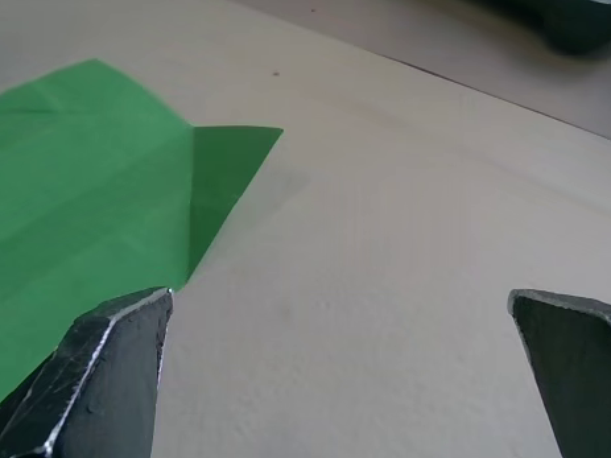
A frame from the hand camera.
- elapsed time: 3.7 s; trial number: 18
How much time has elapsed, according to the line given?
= The elapsed time is 3.7 s.
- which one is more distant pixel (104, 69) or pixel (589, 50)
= pixel (589, 50)
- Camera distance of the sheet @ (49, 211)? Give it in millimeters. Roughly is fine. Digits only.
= 199
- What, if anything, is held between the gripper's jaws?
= Nothing is held between the jaws.
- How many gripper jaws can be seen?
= Two jaws
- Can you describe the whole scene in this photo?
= A thin green sheet with a folded corner lies on a pale, off-white surface at the left. Two dark, worn gripper jaws reach in from the lower corners, and part of a blurry black object shows at the top right.
